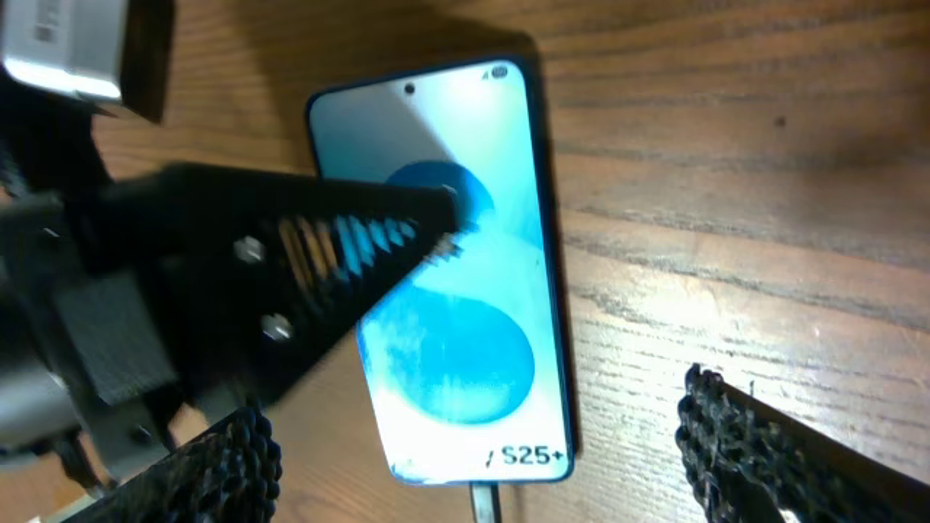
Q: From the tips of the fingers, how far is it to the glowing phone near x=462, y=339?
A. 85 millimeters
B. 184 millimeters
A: A. 85 millimeters
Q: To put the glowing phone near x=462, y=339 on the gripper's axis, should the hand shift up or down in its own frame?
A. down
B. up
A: A. down
